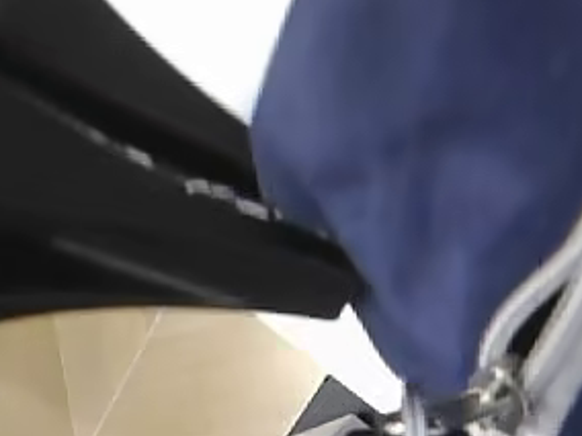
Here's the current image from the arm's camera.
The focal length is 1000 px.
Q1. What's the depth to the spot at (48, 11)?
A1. 17.3 cm

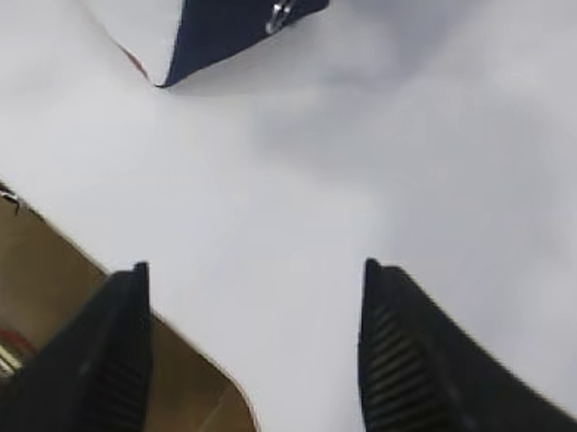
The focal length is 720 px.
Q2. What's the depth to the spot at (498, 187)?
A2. 46.9 cm

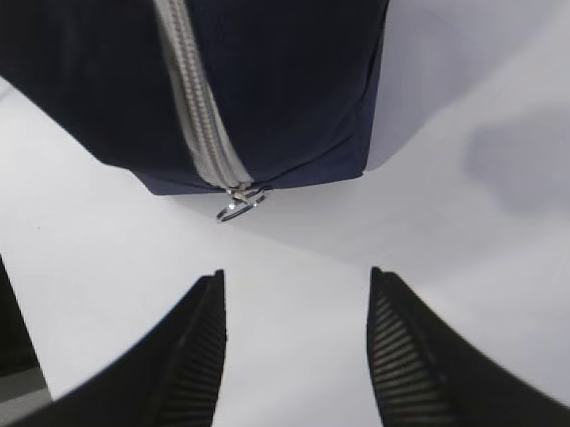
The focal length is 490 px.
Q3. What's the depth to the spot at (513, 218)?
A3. 29.7 cm

